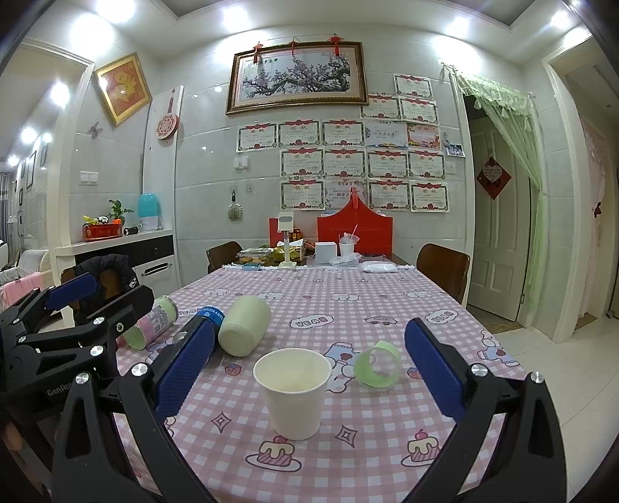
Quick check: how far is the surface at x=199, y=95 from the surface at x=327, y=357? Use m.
1.93 m
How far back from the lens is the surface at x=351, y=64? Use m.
1.24 m
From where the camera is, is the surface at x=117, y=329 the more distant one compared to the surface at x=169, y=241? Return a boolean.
false
